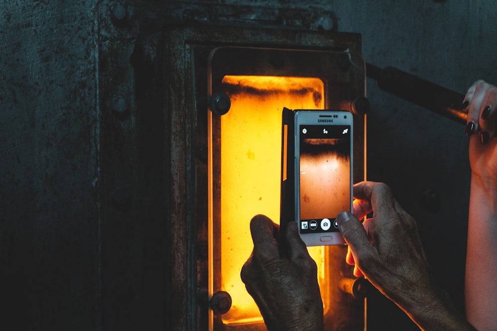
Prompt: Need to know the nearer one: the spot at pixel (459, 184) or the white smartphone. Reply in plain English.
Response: The white smartphone is closer to the camera.

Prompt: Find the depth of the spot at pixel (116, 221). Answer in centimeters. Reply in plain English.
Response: I'd estimate 84.4 centimetres.

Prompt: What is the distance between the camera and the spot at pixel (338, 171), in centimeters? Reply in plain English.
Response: That's 76.3 centimetres.

